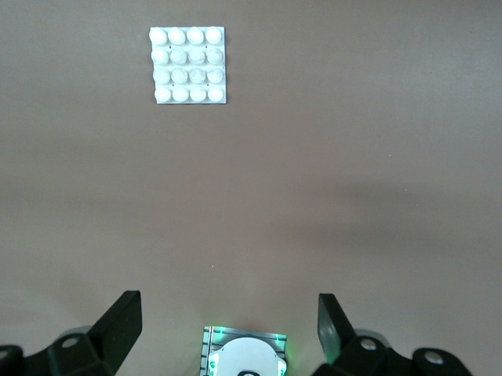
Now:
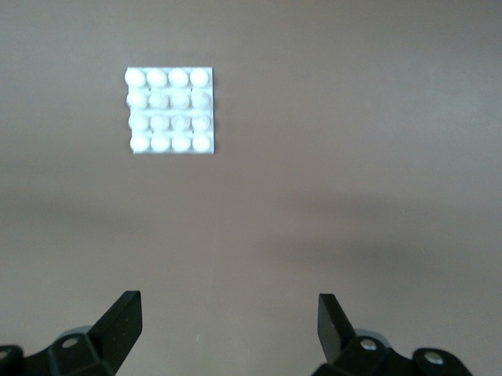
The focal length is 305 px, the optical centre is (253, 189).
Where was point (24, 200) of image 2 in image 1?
[65, 147]
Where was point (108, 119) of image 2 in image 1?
[135, 74]
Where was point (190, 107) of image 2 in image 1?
[206, 62]
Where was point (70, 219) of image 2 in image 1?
[104, 163]
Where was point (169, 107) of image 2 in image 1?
[187, 63]
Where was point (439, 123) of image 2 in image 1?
[423, 75]
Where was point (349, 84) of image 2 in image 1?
[344, 40]
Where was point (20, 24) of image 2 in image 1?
out of view
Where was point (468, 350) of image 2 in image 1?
[443, 276]
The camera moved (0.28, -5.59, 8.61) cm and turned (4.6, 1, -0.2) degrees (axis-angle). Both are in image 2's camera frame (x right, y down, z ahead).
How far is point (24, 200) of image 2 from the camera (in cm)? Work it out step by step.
Match in image 1: (65, 147)
Lens distortion: small
Without the rotation = (65, 147) rotated by (-4.6, -1, 0.2) degrees = (59, 171)
Disparity in x = 59 - 24 = 35 px
Pixels from centre = 59 - 253 = -194 px
Depth = (focal length · move right - pixels from centre · move ahead) / disparity = (305 · 0.28 - (-194) · 8.61) / 35 = (85.4 - (-1670.34)) / 35 = 1755.74 / 35 = 50.2 cm
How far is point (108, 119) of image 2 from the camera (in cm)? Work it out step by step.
Match in image 1: (135, 74)
Lens distortion: small
Without the rotation = (135, 74) rotated by (-4.6, -1, 0.2) degrees = (132, 100)
Disparity in x = 132 - 108 = 24 px
Pixels from centre = 132 - 253 = -121 px
Depth = (focal length · move right - pixels from centre · move ahead) / disparity = (305 · 0.28 - (-121) · 8.61) / 24 = (85.4 - (-1041.81)) / 24 = 1127.21 / 24 = 47.0 cm
